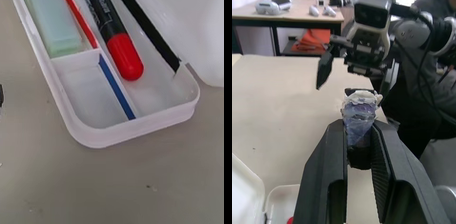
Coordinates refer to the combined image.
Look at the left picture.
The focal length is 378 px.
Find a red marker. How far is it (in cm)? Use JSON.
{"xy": [106, 21], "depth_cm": 28.3}
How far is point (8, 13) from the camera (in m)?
0.310
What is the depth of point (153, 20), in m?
0.300
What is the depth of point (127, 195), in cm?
20.9
